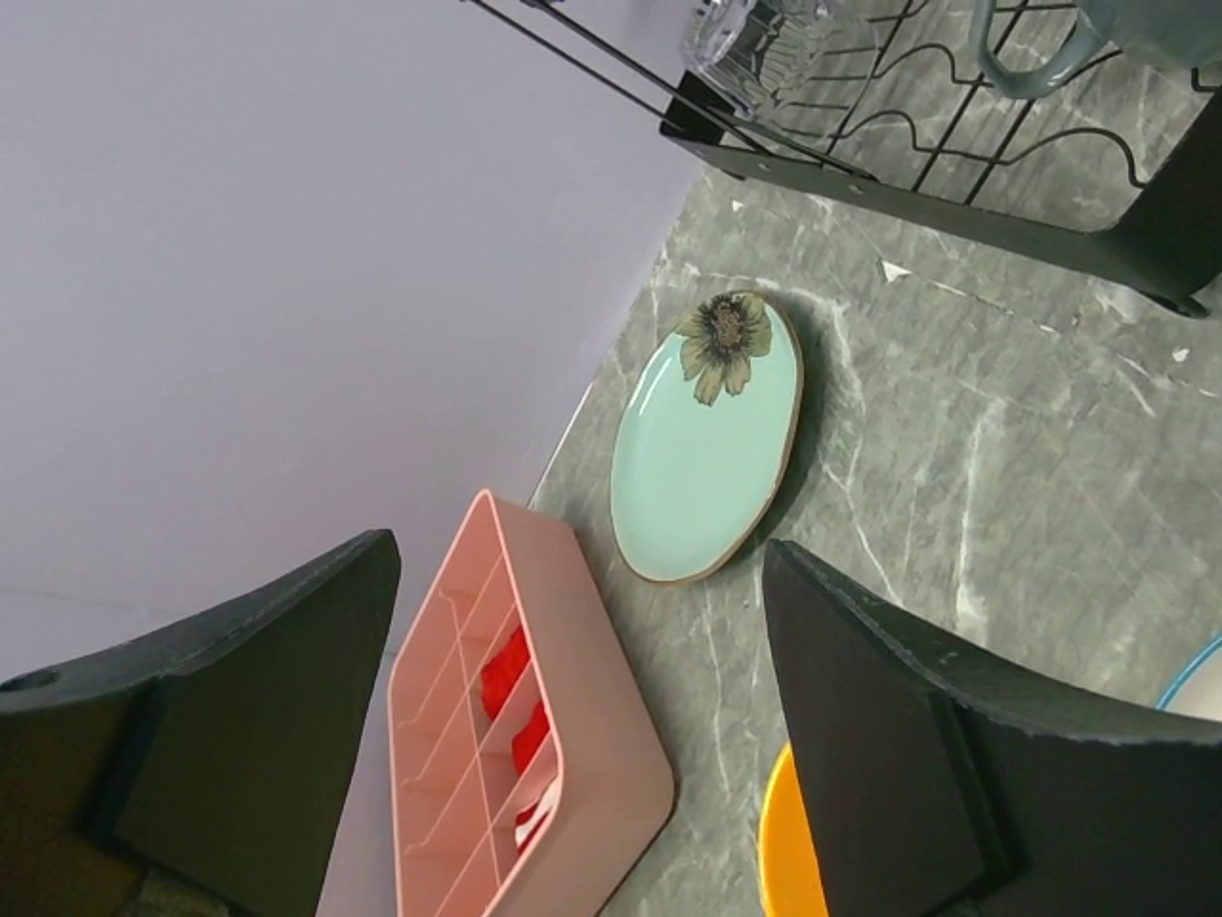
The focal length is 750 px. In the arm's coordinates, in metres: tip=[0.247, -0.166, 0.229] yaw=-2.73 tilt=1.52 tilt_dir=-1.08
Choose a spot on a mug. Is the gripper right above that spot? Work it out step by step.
Mug: pixel (1177, 33)
Where the gripper would land: (1129, 724)
Error right in the picture ≈ 0.115 m
Error up in the picture ≈ 0.207 m
Picture right, in the arm's axes = (cos(yaw), sin(yaw)) = (cos(-2.73), sin(-2.73)) = (-0.916, -0.400)
Picture up, in the arm's axes = (-sin(yaw), cos(yaw)) = (0.400, -0.916)
Move = error right × picture right + error up × picture up = 0.115 × (-0.916, -0.400) + 0.207 × (0.400, -0.916) = (-0.023, -0.236) m
New position = tip + move = (0.247, -0.166) + (-0.023, -0.236) = (0.224, -0.402) m
Length of the move = √((-0.023)² + (-0.236)²) = 0.237 m
Lined up (within 0.02 m)? 0.237 ≥ 0.02, so no
